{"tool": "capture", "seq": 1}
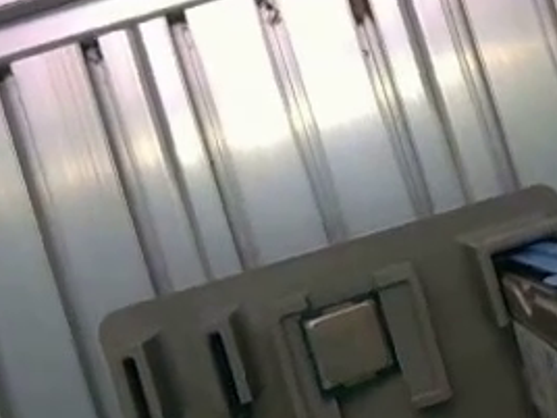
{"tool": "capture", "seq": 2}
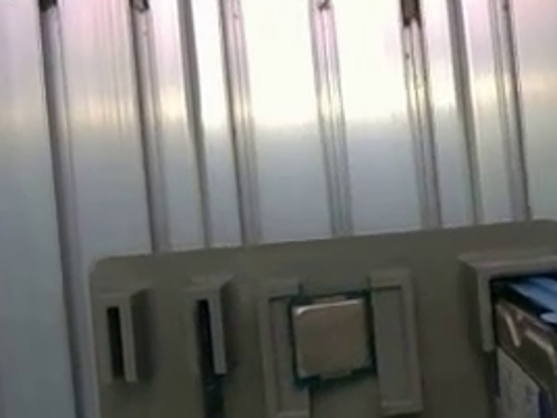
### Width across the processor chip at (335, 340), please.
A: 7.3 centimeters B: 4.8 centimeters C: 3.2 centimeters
C

